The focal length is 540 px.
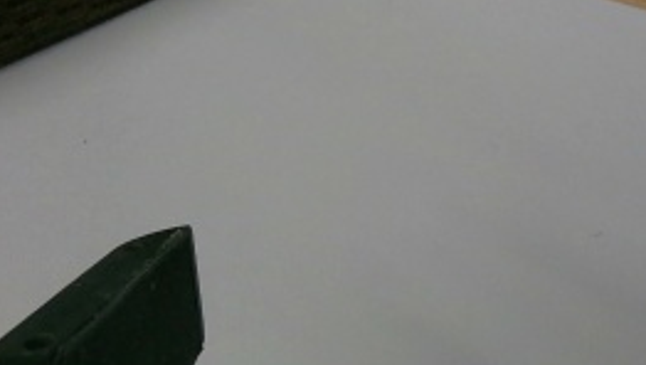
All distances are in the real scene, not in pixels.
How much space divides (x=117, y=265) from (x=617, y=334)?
0.644ft

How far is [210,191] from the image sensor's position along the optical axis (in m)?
0.298

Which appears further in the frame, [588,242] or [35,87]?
[35,87]

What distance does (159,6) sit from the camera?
471mm

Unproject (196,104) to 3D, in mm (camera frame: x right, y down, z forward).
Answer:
(-80, -49, 360)

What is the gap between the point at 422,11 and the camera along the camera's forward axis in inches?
16.21

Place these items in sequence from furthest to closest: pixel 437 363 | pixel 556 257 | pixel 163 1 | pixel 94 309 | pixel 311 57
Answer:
1. pixel 163 1
2. pixel 311 57
3. pixel 556 257
4. pixel 437 363
5. pixel 94 309

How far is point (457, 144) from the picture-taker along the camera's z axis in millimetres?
297

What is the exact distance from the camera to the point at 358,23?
1.343 ft

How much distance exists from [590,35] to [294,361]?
0.299m

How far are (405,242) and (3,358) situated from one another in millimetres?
203

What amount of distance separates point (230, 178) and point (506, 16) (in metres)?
0.239

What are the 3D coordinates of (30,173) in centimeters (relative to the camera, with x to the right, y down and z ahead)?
(-16.6, -0.4, 33.1)

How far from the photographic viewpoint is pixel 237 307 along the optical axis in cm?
24.0

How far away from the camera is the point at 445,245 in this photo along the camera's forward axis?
24.7 cm

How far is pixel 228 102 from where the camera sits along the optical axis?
0.357m

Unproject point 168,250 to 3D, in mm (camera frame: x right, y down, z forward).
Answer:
(-23, 10, 85)

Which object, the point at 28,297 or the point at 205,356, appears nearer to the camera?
the point at 205,356

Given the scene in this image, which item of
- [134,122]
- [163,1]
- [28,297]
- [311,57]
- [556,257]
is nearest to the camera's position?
[556,257]

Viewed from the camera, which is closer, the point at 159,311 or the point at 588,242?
the point at 159,311

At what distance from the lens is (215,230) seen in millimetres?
277

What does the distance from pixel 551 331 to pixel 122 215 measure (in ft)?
0.719

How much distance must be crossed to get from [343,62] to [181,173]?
0.135 m
